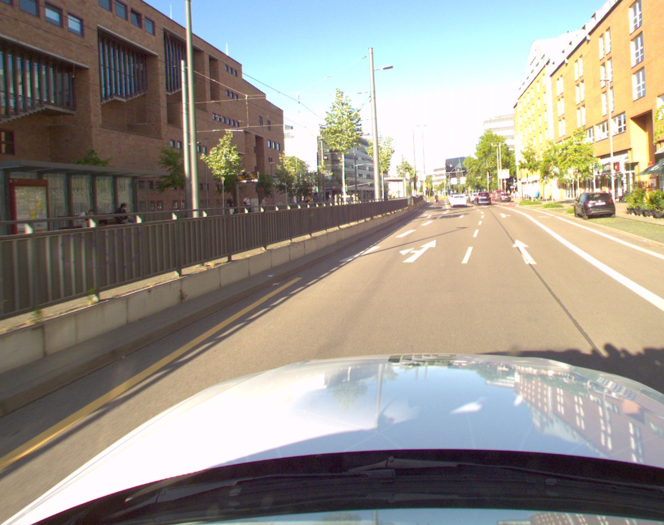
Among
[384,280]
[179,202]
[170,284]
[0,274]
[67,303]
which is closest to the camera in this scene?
[0,274]

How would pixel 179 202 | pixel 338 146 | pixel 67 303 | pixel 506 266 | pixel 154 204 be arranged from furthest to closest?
1. pixel 179 202
2. pixel 154 204
3. pixel 338 146
4. pixel 506 266
5. pixel 67 303

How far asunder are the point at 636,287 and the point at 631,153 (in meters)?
32.9

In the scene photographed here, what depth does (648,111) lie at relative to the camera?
87.5ft

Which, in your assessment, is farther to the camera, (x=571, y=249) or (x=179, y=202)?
(x=179, y=202)

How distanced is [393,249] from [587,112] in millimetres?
39762

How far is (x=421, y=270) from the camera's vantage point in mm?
9274

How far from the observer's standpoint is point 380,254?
1196 cm

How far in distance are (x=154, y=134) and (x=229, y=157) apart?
20627 mm

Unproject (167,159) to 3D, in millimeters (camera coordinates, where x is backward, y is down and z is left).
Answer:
(-40911, -9440, 14484)

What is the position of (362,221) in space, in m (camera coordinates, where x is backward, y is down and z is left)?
(-19.37, -1.88, -1.52)

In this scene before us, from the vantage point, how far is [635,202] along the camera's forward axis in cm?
2049

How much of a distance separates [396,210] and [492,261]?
18196mm

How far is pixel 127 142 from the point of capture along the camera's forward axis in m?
41.0

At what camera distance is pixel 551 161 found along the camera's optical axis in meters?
34.6

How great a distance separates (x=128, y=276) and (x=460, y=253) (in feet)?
27.0

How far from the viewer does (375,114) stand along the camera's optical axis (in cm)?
2283

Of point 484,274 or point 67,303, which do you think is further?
point 484,274

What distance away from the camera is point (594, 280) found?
7.20 m

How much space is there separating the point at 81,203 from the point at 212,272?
50.1 ft

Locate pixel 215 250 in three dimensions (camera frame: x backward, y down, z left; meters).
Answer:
(-7.69, -0.24, 1.88)

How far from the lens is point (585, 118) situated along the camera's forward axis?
131 ft

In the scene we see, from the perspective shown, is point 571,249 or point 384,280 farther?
point 571,249
